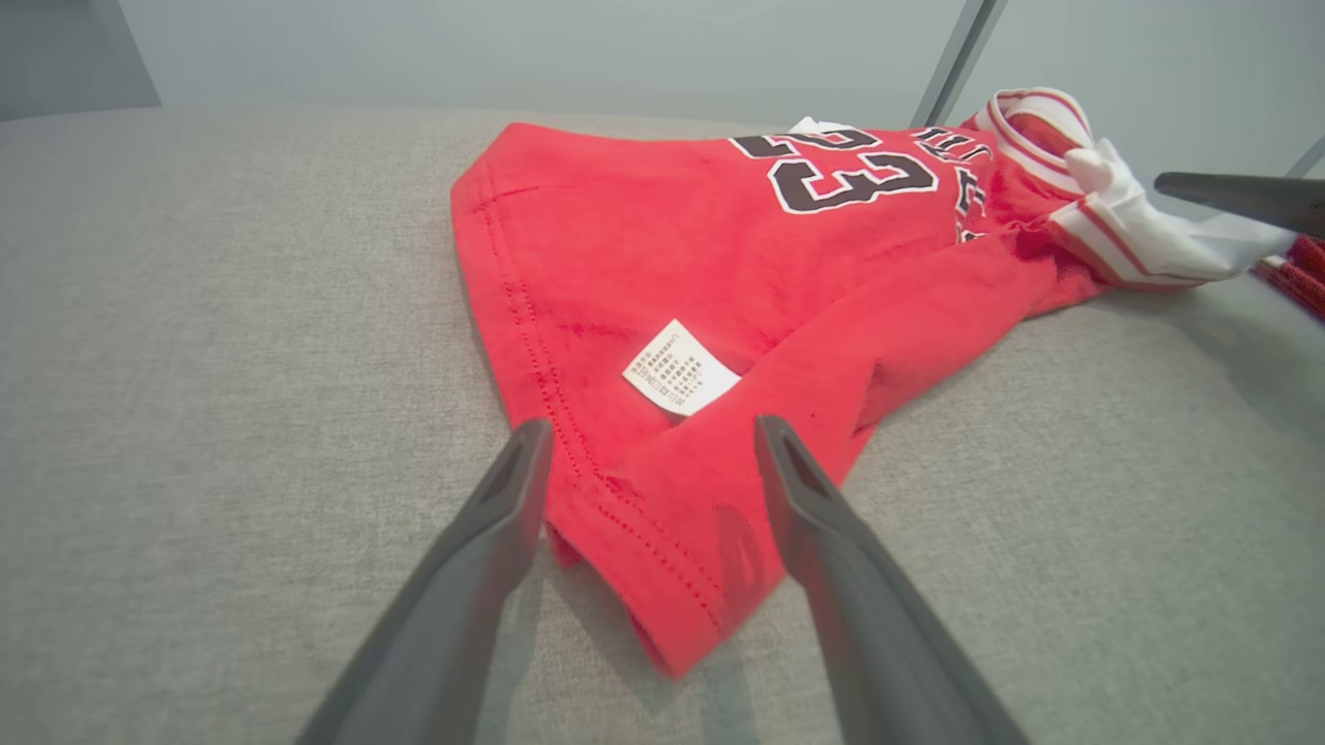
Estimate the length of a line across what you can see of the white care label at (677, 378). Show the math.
Physical span ≈ 2.5 cm
Opposite edges: (654, 404), (705, 348)
Span in the image = √((705 − 654)² + (404 − 348)²) = 76 px
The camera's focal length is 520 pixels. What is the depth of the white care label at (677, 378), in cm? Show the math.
Depth = focal length × physical span / span in the image = 520 × 2.5 / 76 = 17.1 cm
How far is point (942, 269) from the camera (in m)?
0.20
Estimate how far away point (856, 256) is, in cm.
21.3
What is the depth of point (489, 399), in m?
0.16
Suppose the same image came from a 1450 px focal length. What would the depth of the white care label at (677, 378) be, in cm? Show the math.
Depth = focal length × physical span / span in the image = 1450 × 2.5 / 76 = 47.7 cm
